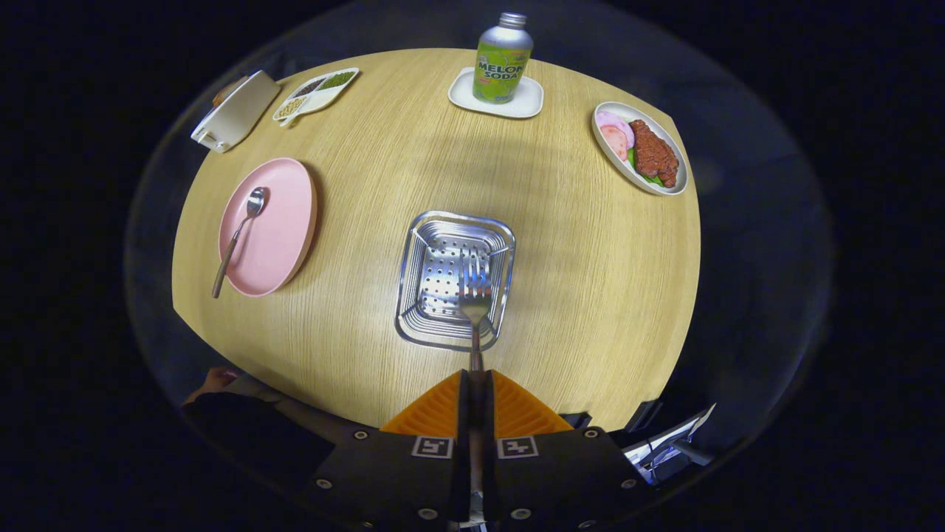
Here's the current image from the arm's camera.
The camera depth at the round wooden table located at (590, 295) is 0.277 metres.
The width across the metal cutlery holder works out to 0.123 metres.
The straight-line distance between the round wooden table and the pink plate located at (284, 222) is 0.419 metres.
